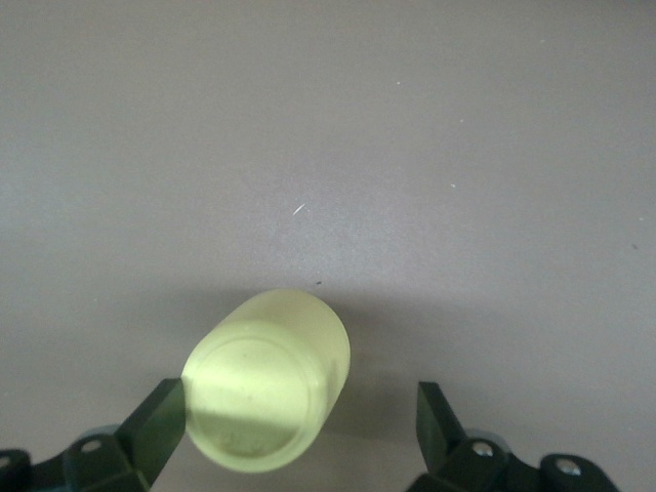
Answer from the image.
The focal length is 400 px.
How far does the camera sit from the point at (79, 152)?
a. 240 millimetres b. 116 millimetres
a. 240 millimetres
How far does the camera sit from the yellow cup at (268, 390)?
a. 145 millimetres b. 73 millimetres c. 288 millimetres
a. 145 millimetres
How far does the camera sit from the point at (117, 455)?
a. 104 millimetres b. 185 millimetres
a. 104 millimetres
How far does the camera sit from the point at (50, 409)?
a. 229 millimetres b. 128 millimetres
a. 229 millimetres
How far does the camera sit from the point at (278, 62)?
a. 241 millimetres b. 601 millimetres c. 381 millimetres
a. 241 millimetres
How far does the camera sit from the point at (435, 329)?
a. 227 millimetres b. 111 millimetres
a. 227 millimetres
